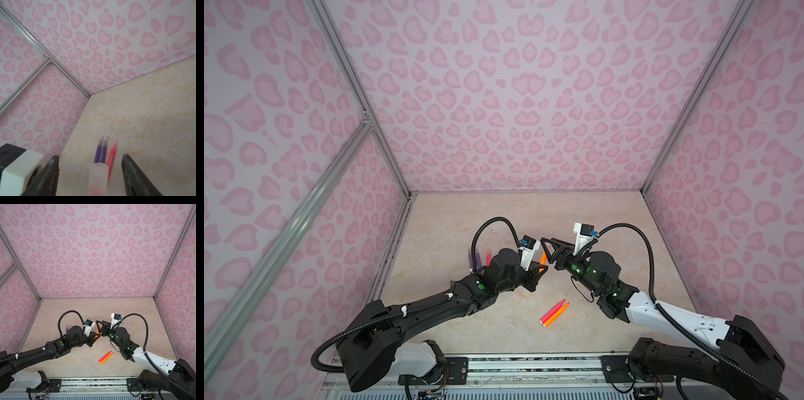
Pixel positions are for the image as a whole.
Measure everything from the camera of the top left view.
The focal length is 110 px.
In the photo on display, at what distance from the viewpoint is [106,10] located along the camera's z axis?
448 mm

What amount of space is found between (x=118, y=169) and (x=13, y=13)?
93.3 centimetres

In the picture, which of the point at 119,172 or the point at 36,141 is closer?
the point at 119,172

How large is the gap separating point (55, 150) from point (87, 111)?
1.032 feet

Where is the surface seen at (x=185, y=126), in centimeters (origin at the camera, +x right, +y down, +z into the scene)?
(22.1, 6.9, 29.7)

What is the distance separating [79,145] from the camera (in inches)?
21.68

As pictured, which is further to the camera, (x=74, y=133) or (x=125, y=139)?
(x=74, y=133)

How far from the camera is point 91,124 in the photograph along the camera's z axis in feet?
1.970

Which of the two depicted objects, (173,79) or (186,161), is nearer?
(186,161)

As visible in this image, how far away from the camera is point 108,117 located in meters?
0.536

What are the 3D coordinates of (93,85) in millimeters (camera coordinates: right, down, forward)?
(-38, -87, 820)

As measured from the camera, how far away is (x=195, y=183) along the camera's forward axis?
0.741 ft

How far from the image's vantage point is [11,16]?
628mm

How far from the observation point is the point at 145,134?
357 mm

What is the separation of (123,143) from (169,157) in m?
0.143

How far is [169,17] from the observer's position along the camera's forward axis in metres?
0.396

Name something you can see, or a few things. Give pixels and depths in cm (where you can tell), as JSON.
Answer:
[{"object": "pink-red pen", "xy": [112, 156], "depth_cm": 37.4}, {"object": "cap", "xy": [98, 176]}]

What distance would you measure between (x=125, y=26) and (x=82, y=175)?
0.585 metres
